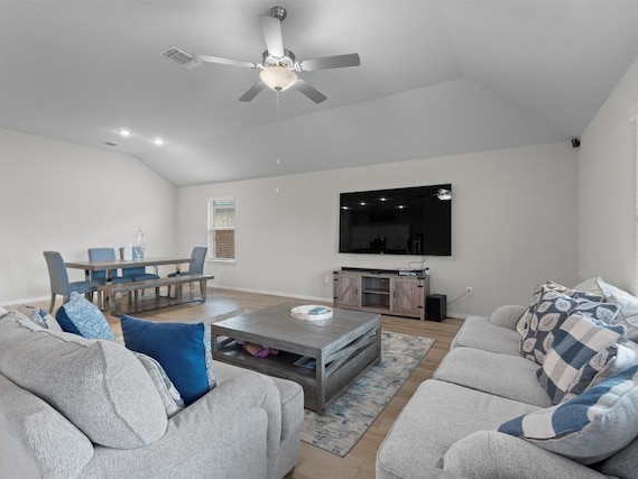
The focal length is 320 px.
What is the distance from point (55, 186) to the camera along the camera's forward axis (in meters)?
5.65

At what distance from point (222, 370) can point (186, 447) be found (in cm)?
65

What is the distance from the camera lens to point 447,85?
3618mm

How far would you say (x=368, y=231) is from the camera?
524 cm

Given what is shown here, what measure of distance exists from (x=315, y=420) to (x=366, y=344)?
2.85 feet

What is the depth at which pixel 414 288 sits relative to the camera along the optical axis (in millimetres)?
4457

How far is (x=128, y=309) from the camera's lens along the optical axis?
470 cm

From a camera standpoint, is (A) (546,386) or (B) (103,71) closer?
(A) (546,386)

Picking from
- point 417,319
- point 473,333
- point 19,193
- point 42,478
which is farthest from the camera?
point 19,193

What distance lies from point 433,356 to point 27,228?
21.7 ft

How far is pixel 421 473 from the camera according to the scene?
3.14 feet

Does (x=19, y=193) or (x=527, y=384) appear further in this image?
(x=19, y=193)

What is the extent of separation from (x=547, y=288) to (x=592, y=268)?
146 centimetres

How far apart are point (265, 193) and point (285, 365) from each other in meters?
4.56

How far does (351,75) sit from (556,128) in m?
2.50

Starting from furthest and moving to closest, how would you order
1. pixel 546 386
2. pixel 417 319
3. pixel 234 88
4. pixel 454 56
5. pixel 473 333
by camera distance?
pixel 417 319, pixel 234 88, pixel 454 56, pixel 473 333, pixel 546 386

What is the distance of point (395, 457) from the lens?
3.39 ft

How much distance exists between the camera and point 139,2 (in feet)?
7.82

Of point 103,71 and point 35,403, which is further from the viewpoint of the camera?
point 103,71

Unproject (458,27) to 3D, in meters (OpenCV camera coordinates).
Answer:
(1.08, -1.65, 2.50)

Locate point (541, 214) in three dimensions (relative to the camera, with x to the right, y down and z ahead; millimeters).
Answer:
(2809, -311, 4093)

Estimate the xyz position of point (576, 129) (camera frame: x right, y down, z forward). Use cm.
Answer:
(284, -121, 357)

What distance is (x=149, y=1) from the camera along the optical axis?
2.37m
